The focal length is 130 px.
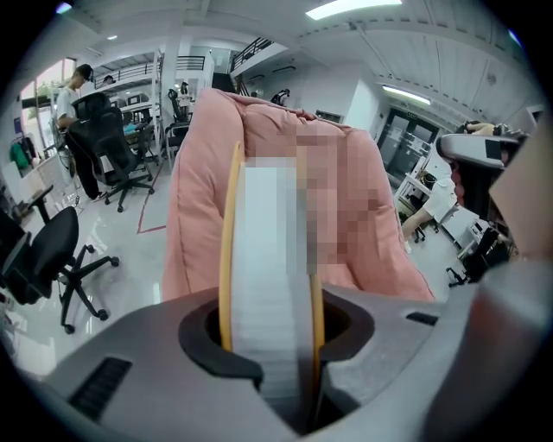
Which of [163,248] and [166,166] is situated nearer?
[163,248]

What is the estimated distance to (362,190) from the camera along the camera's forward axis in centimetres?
39.3

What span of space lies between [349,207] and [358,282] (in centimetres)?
26.0

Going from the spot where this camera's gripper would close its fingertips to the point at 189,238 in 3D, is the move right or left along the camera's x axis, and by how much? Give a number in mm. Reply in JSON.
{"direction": "left", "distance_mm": 137}

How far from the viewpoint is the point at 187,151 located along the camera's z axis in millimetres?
196

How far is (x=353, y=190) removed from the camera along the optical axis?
1.347 feet

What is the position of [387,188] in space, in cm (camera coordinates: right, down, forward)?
(38.7, -10.2, 36.0)

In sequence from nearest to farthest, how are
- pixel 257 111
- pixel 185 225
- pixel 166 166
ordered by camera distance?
pixel 185 225
pixel 257 111
pixel 166 166

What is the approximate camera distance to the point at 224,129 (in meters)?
0.243

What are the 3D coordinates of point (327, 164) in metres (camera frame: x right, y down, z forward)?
(0.184, -0.187, 0.414)

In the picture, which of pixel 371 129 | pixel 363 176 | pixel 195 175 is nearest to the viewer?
pixel 195 175

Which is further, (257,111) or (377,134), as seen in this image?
(377,134)

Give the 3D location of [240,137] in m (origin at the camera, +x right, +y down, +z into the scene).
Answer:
(-0.085, -0.201, 0.287)

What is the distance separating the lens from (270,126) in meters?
0.313

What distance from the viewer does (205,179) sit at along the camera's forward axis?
0.693ft

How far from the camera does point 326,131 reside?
1.224 feet

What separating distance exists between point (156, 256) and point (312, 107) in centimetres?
443.5

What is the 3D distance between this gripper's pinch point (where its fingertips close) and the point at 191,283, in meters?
0.139

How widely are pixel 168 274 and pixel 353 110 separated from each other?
4086mm

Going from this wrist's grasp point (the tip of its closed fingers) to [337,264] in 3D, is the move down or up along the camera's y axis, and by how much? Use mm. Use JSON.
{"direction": "down", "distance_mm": 110}

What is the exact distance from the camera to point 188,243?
17.3 cm

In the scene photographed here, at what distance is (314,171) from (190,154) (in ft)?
1.161

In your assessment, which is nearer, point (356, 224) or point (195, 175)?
point (195, 175)

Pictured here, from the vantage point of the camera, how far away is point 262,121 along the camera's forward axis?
0.303 meters

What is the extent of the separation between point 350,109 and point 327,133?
3378mm

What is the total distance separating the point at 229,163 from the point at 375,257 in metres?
0.478

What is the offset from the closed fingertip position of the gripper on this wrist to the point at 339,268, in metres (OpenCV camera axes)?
(0.213, 0.121, 0.296)
